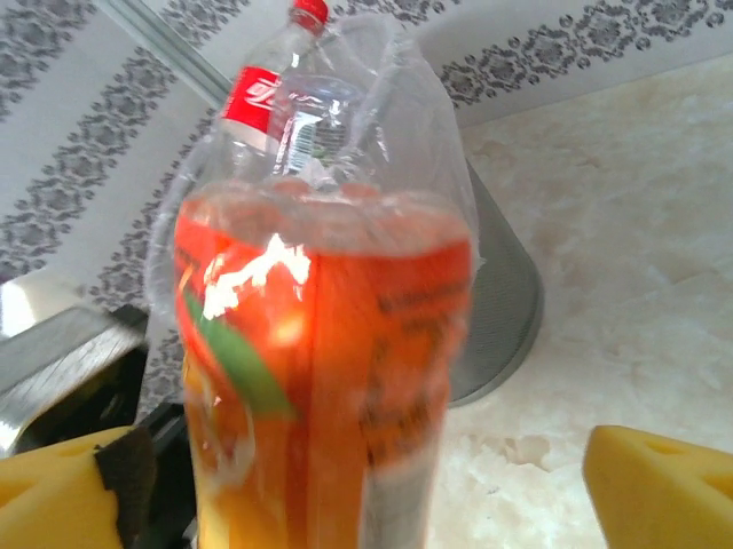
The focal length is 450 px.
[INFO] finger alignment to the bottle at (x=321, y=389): left: 9 mm and up: 20 mm
